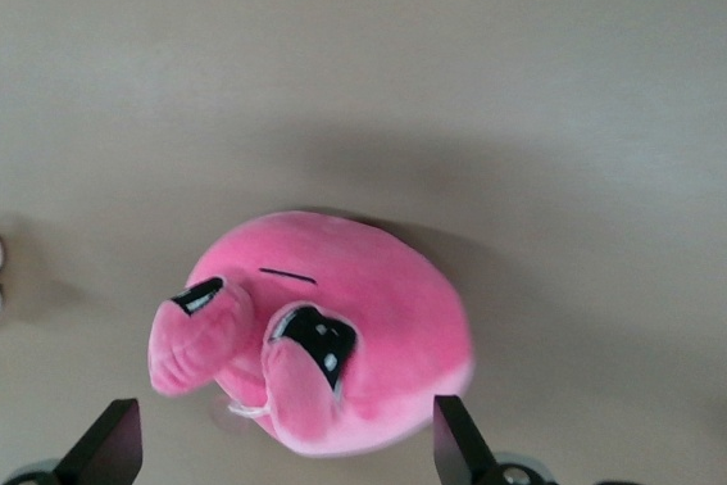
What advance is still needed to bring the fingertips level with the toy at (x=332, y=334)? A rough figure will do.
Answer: 2 inches
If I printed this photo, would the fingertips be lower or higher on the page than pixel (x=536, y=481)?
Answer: higher
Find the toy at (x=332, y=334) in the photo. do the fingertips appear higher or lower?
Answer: lower
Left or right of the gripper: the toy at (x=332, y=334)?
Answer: right
